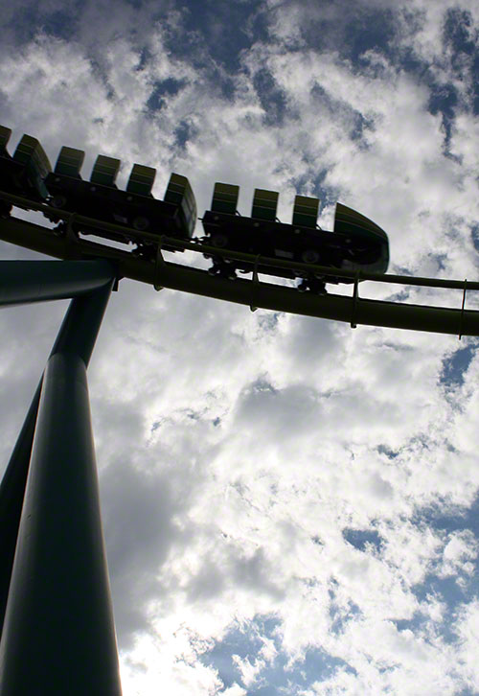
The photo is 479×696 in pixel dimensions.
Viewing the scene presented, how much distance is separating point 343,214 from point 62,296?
6190 mm

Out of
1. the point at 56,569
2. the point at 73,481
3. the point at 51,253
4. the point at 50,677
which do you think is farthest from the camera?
the point at 51,253

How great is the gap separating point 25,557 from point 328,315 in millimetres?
7173

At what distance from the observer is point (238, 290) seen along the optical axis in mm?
10211

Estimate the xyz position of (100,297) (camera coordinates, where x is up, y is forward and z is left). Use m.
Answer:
(0.81, 8.84, 2.24)

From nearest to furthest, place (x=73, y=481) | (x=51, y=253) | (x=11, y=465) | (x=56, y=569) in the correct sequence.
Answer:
(x=56, y=569) → (x=73, y=481) → (x=11, y=465) → (x=51, y=253)

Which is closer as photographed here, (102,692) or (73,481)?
(102,692)

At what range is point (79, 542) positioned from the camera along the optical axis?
3.94 m

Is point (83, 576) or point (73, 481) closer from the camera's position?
point (83, 576)

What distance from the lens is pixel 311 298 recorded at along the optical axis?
32.4 ft

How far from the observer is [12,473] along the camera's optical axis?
23.1ft

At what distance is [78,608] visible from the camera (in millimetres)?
3377

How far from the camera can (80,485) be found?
4539 millimetres

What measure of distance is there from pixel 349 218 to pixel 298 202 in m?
1.10

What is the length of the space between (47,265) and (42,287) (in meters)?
0.40

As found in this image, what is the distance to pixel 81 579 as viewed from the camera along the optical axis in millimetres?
3645

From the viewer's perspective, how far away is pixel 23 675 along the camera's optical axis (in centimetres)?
296

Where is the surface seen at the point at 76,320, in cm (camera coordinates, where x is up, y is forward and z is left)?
(41, 827, 245)

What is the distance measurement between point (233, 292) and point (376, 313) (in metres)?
2.61

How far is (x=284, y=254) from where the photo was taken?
36.9 feet

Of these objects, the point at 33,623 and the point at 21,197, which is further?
the point at 21,197

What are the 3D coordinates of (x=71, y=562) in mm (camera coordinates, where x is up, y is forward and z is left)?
(-1449, 3730, 1138)

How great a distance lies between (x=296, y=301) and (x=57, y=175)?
568 cm
